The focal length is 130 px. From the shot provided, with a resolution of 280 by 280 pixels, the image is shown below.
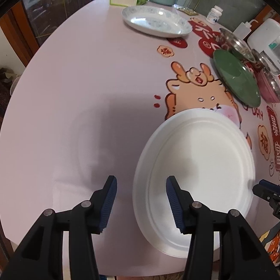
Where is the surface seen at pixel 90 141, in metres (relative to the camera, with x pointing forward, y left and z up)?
(0.159, 0.063, -0.001)

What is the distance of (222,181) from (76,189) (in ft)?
0.691

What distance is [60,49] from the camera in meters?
0.185

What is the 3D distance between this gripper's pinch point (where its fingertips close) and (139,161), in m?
0.026

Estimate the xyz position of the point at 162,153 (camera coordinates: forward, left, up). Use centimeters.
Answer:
(15.5, -2.6, -1.6)

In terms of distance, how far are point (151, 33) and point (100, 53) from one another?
0.121 meters

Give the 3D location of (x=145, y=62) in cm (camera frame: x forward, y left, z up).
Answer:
(20.2, -1.0, 13.6)

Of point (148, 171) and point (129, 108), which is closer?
point (148, 171)

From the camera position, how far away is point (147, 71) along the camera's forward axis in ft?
0.647

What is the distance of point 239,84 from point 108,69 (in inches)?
12.02

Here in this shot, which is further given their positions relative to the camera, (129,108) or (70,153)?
(129,108)

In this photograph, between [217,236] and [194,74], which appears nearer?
[217,236]

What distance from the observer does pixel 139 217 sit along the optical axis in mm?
132

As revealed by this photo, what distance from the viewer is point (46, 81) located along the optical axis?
166 millimetres

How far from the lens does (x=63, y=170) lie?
0.476ft

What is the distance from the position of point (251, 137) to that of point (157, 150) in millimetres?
232

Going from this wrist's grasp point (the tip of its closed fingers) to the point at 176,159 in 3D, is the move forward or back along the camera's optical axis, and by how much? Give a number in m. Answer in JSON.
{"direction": "forward", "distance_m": 0.036}

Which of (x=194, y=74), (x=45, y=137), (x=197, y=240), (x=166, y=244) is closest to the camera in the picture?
(x=197, y=240)

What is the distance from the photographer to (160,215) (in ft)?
0.497

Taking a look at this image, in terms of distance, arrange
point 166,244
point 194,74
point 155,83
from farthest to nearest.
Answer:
1. point 194,74
2. point 155,83
3. point 166,244

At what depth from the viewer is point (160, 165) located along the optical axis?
0.155m

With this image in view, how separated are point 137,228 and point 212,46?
45.9 centimetres

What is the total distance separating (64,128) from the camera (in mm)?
157

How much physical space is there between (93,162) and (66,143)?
0.045 metres

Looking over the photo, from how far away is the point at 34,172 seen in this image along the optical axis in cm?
13.6

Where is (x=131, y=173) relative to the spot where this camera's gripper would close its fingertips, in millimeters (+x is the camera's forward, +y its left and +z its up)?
(30, 10, 0)

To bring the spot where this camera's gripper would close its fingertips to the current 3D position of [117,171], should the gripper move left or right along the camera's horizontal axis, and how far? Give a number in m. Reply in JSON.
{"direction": "left", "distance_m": 0.027}
